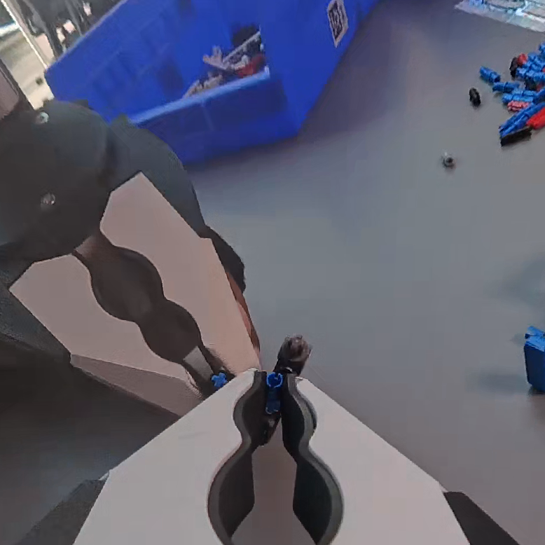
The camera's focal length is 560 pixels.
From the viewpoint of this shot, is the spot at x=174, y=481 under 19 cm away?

Yes.

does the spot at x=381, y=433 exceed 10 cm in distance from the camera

Yes.

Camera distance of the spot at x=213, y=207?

45.2 cm.

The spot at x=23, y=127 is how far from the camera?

24.4 cm.

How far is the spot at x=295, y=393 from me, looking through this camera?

12.0 cm.

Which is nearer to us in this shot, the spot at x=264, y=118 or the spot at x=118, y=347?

The spot at x=118, y=347.

